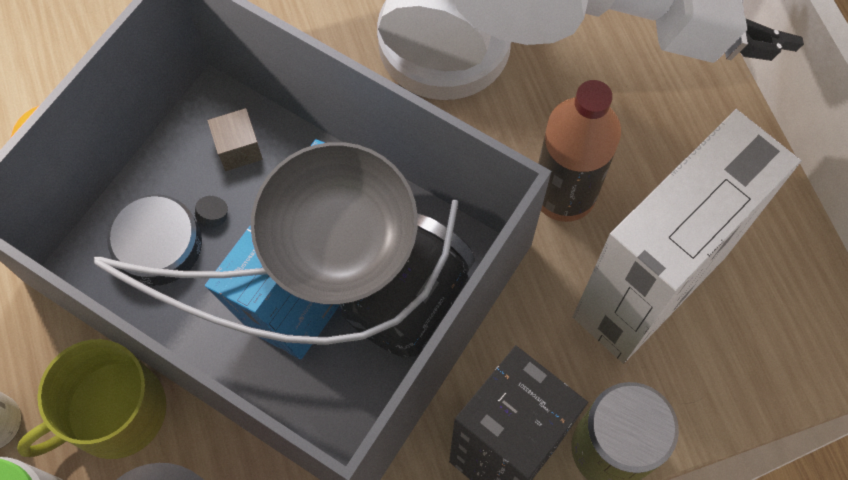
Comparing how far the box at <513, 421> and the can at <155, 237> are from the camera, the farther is the can.
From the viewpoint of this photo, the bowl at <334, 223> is 87.3 centimetres away.
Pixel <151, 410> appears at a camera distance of 88.8 centimetres.
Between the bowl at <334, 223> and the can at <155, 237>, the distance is 19.7 centimetres.
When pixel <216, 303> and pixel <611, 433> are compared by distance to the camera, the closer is pixel <611, 433>.
